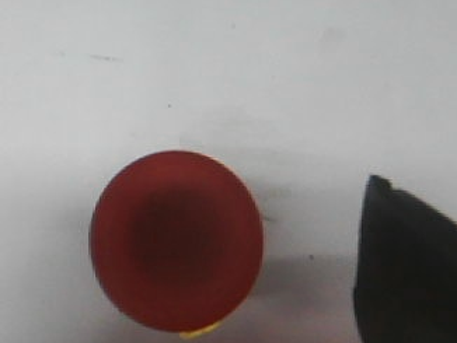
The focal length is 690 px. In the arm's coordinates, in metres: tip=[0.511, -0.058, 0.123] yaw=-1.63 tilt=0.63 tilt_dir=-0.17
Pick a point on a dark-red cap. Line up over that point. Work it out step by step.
Dark-red cap: at (177, 240)
Where the gripper would land: (140, 276)
Error right in the image: about 0.007 m
Error up in the image: about 0.007 m
Image right, in the arm's axes = (cos(yaw), sin(yaw)) = (cos(-1.63), sin(-1.63)) = (-0.059, -0.998)
Image up, in the arm's axes = (-sin(yaw), cos(yaw)) = (0.998, -0.059)
Move = error right * image right + error up * image up = 0.007 * (-0.059, -0.998) + 0.007 * (0.998, -0.059) = (0.007, -0.007) m
Goal = tip + move = (0.511, -0.058) + (0.007, -0.007) = (0.518, -0.065) m
Length of the move = sqrt(0.007^2 + (-0.007)^2) = 0.010 m
Lined up before moving (within 0.02 m)? 0.010 < 0.02, so yes
